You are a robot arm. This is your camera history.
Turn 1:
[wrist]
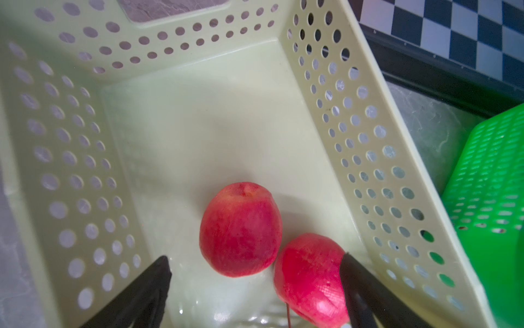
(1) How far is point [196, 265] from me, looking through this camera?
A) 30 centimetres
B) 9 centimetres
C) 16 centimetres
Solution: C
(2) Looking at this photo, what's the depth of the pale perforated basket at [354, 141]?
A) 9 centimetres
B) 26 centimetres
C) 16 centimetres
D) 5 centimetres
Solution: C
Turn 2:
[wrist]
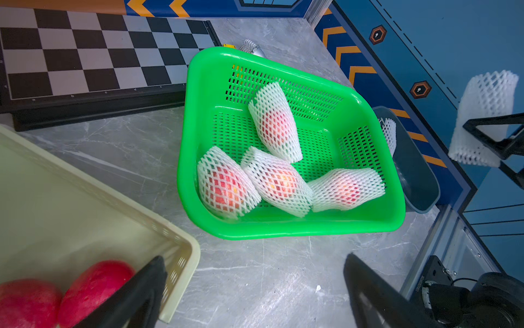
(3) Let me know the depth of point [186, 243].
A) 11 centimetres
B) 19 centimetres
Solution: B
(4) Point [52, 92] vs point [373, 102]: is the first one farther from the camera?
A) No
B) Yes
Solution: A
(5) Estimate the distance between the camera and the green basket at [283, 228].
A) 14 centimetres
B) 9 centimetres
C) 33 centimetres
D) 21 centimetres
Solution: D
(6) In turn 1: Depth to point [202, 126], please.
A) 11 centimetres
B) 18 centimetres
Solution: B
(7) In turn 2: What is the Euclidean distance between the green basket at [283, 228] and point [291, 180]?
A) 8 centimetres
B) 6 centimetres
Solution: A
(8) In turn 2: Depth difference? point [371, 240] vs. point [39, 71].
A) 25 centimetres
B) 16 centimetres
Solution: B
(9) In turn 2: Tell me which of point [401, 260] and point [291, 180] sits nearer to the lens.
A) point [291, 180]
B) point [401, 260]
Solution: A
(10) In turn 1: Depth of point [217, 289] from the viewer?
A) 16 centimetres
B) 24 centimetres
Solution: A
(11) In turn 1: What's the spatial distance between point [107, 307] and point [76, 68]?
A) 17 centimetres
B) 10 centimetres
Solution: A
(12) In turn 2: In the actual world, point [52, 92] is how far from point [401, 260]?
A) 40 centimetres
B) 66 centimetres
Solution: B
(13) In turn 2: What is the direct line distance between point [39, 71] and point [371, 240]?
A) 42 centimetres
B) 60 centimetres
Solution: B
